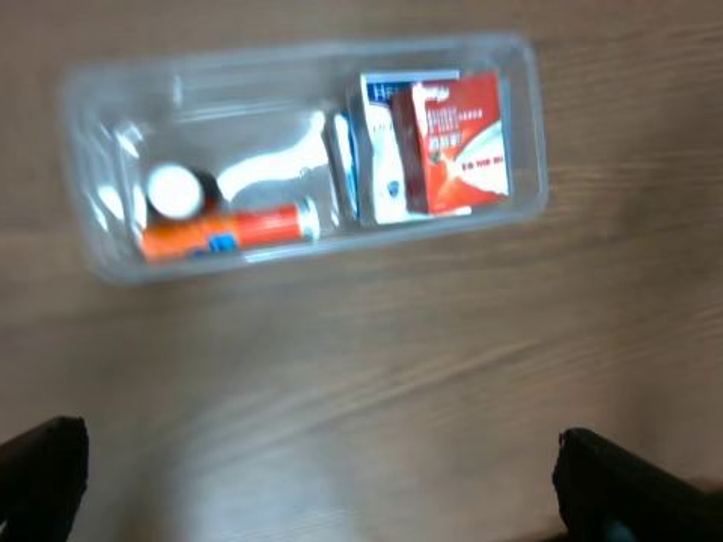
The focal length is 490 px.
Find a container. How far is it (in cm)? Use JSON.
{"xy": [238, 115], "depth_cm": 39.9}
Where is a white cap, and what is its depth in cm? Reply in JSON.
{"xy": [175, 190], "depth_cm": 33.1}
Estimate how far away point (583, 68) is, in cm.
45.7
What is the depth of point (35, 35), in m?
0.36
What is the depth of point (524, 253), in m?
0.46
